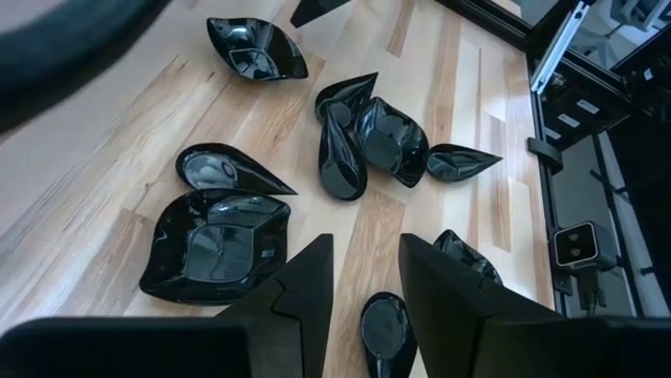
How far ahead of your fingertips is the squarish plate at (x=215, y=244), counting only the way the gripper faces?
roughly 0.106 m
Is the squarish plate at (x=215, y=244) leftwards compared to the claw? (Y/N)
Y
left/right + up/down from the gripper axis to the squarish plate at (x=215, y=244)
0.093 m left / 0.056 m down
